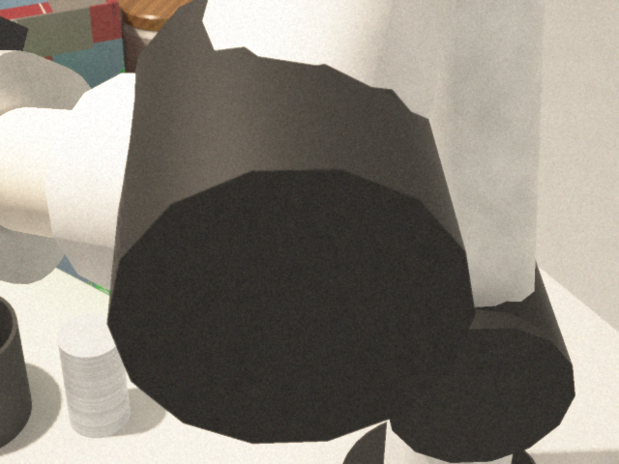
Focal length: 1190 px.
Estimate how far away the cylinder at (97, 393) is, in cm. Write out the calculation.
Real size ≈ 8.6 cm
Edge pixels: (85, 315), (104, 437)
Size in pixels = √((104 − 85)² + (437 − 315)²) = 123 px
Distance from the camera = focal length × real size / size in pixels = 1190 × 8.6 / 123 = 83.2 cm
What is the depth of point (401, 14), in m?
0.349
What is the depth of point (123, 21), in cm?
104.6
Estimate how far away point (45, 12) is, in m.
0.944
